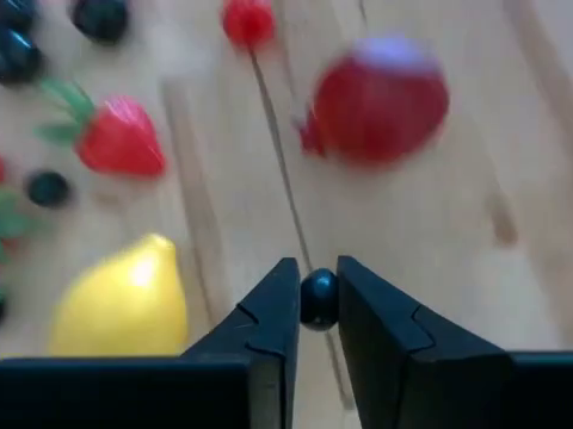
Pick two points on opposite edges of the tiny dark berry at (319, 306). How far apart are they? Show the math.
Real size ≈ 1.7 cm
Opposite edges: (319, 268), (319, 330)
Size in the image = 330 - 268 = 62 px
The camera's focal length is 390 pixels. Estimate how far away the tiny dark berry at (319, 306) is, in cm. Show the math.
Depth = focal length · real size / size in the image = 390 · 1.7 / 62 = 10.7 cm
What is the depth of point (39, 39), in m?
0.18
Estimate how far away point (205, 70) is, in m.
0.18
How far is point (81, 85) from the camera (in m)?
0.18
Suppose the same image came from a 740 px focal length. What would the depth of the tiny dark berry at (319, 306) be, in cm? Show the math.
Depth = focal length · real size / size in the image = 740 · 1.7 / 62 = 20.3 cm
